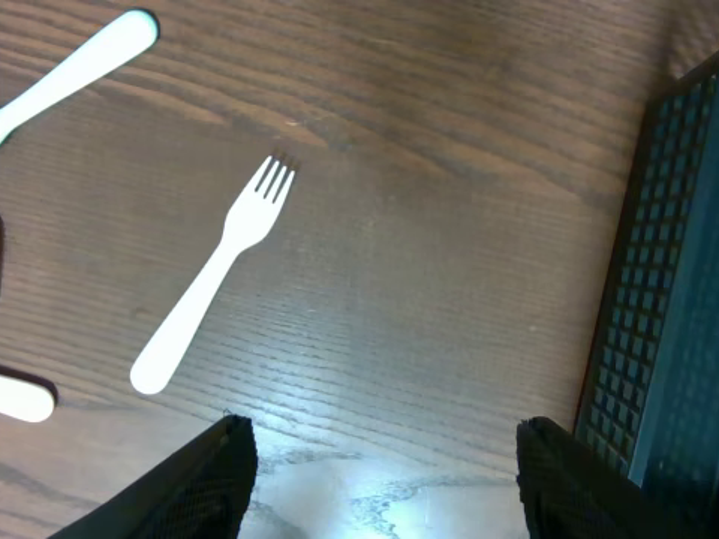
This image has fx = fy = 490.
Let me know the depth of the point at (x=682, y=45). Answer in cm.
29.4 cm
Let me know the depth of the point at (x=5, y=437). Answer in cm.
30.4 cm
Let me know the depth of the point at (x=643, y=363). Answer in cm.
23.9 cm
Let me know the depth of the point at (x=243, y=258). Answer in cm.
29.9 cm
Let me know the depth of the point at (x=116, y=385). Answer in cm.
30.3 cm
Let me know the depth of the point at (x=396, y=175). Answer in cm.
29.7 cm
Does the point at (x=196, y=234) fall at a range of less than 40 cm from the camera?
yes
